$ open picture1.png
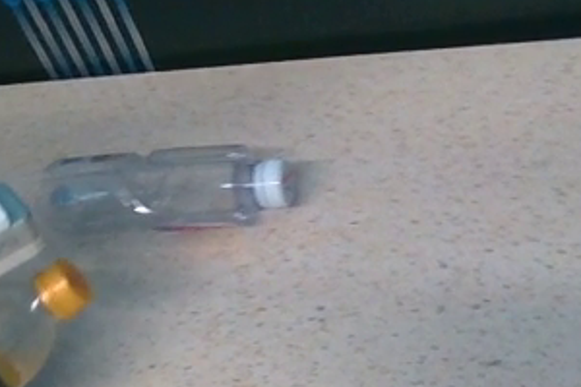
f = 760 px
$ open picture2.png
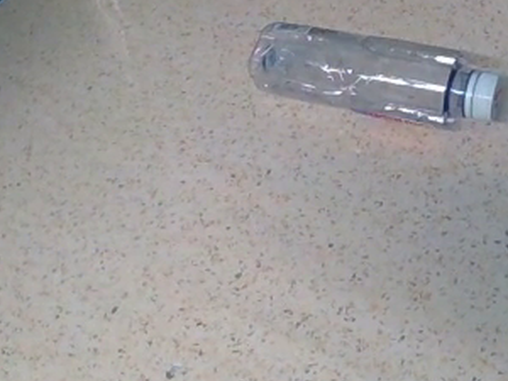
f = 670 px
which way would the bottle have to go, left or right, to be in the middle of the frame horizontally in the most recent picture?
Left
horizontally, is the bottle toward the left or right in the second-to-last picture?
Left
